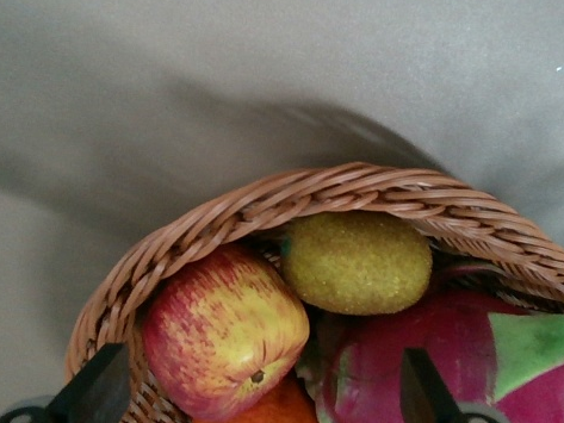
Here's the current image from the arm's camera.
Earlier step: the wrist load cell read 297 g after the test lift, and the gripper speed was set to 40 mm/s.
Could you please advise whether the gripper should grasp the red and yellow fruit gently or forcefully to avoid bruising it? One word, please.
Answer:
Gently
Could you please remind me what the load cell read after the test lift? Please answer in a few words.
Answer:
It read 297 g.
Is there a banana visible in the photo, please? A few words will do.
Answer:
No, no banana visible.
Please report the distance between the lens and the apple seen at x=227, y=333. Round it.
Answer:
18 cm
So how far away from us is the spot at pixel x=26, y=12 in this picture? Round it.
Answer:
19 cm
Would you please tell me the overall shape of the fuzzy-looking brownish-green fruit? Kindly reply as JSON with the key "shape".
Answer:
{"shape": "oval"}
Depth ordering question: the spot at pixel x=305, y=391 in front of the spot at pixel x=468, y=420 relative to the camera? True or false?
Answer:
false
Which object lies further away from the lens, the spot at pixel x=63, y=300 or the spot at pixel x=349, y=31?
Answer:
the spot at pixel x=63, y=300
